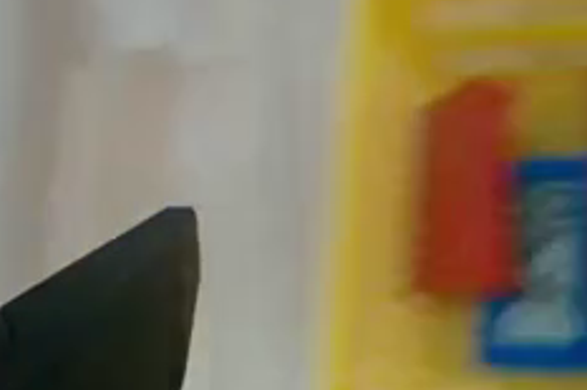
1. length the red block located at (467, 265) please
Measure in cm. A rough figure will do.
6 centimeters.
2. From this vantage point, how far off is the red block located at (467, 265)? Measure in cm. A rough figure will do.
22 centimeters.
